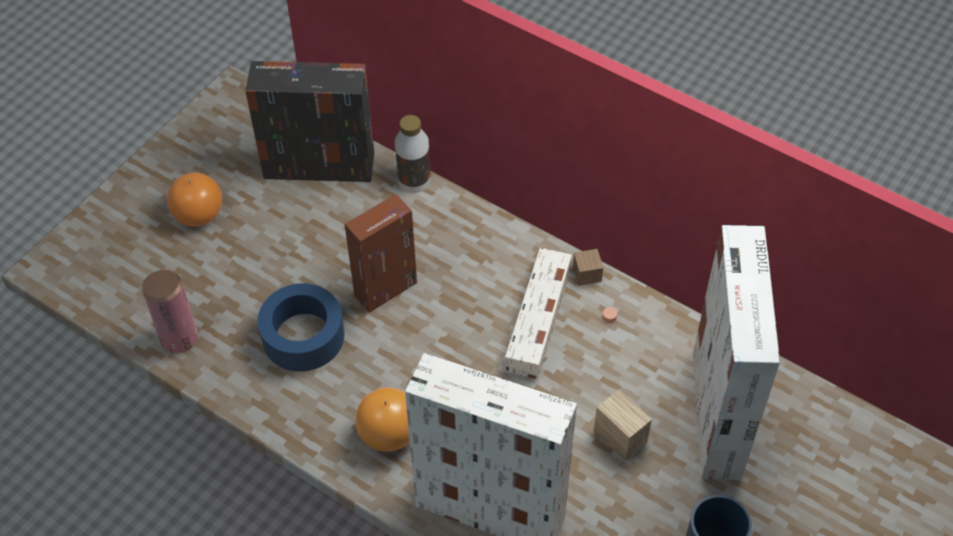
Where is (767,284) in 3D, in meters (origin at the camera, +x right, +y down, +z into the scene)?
(0.343, 0.020, 1.619)

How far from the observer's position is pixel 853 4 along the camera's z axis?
129.44 inches

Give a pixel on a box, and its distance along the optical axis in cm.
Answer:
(382, 252), 186.5 cm

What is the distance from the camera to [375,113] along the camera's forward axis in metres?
2.395

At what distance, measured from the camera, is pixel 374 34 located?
2.229 meters

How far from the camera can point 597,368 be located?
74.61 inches

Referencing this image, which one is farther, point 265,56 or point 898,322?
point 265,56

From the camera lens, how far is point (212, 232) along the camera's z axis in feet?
6.682

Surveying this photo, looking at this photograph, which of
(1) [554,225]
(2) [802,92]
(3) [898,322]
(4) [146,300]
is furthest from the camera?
(2) [802,92]

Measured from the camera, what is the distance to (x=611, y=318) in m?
1.929

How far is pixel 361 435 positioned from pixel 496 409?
32.0 cm

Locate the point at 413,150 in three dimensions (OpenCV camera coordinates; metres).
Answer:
(-0.092, -0.171, 2.001)

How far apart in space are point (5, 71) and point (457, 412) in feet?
6.755

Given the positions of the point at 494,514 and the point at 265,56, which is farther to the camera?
the point at 265,56

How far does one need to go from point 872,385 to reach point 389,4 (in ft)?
3.122

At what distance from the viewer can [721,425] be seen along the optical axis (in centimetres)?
167.8

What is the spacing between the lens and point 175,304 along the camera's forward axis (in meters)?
1.823

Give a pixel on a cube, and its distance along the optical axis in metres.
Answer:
[587,267], 1.952 metres

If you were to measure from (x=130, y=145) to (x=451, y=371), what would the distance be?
170.9cm
